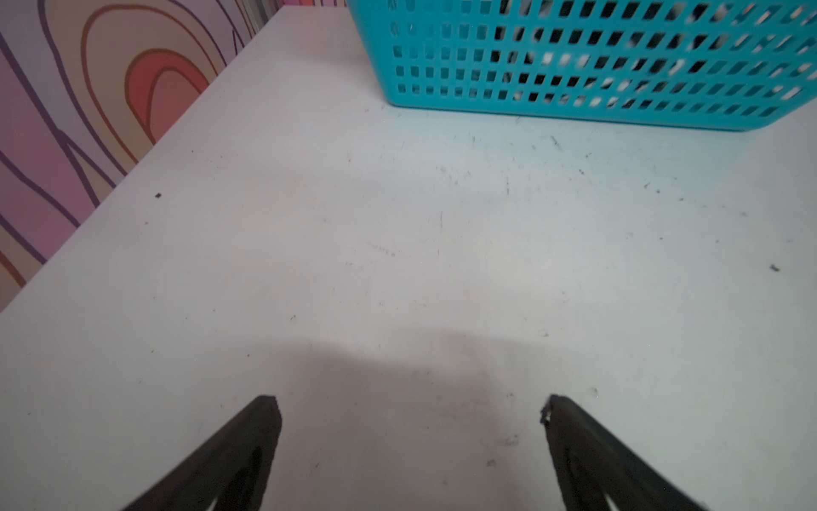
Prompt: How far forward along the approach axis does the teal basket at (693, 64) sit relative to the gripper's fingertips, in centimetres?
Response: Close to 13.9 cm.

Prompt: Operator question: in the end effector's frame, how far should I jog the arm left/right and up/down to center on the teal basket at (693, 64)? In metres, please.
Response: The gripper should go 0.173 m right and 0.105 m up.

